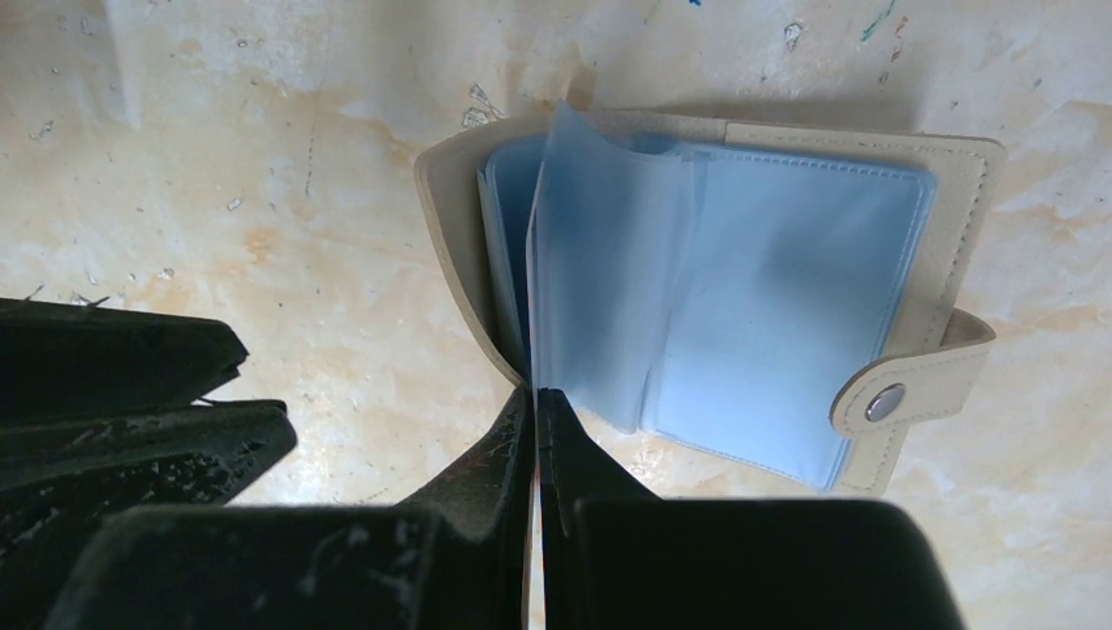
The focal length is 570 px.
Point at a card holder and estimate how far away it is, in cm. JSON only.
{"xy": [731, 259], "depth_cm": 14.9}
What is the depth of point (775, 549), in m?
0.03
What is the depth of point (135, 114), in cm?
17.0
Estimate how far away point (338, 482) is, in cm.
23.9
